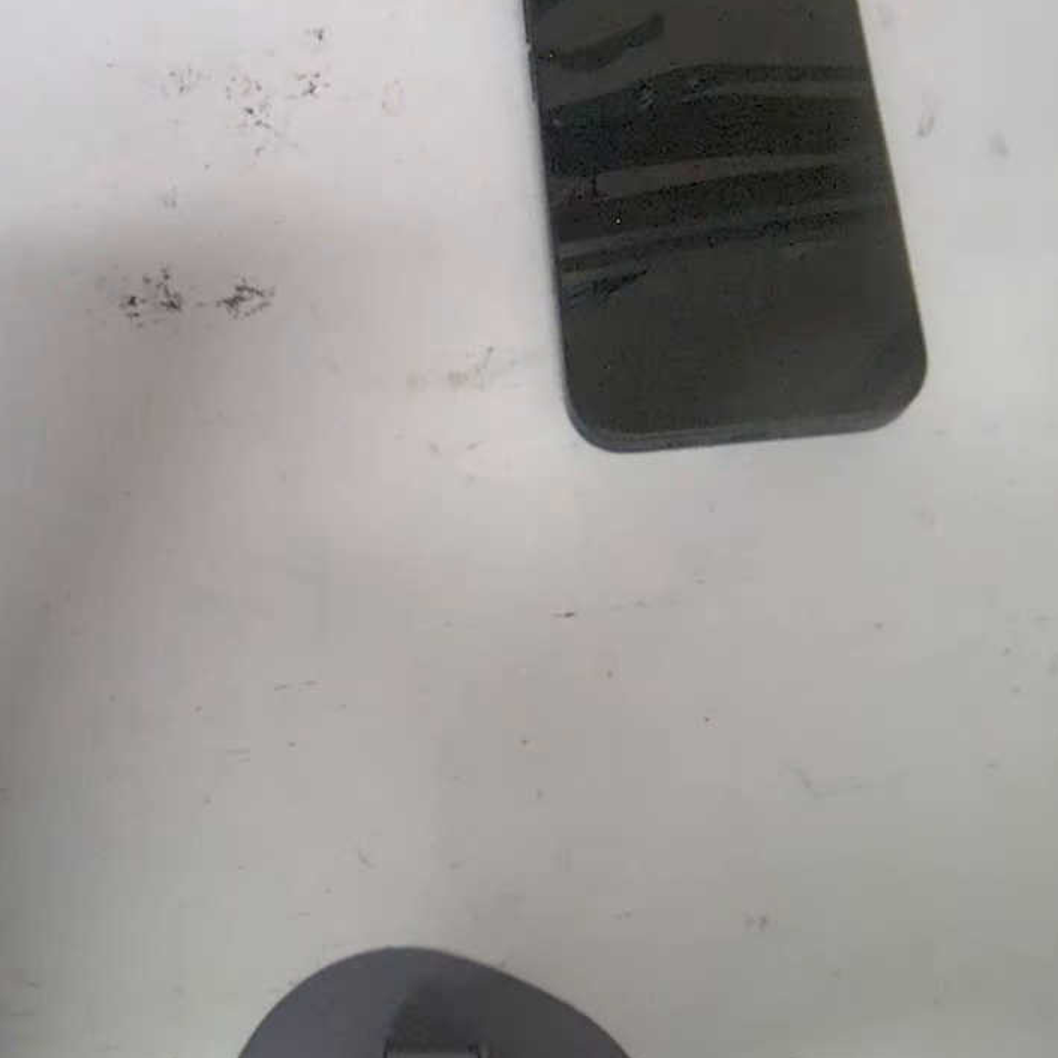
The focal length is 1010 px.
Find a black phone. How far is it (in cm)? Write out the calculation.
Position in the image: (724, 203)
Endpoints: (542, 144), (876, 107)
Size in pixels = √((876 - 542)² + (144 - 107)²) = 336 px
Real size ≈ 7.1 cm
Depth = focal length · real size / size in pixels = 1010 · 7.1 / 336 = 21.3 cm
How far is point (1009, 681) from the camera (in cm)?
18.9
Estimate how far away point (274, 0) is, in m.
0.240
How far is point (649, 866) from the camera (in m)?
0.183
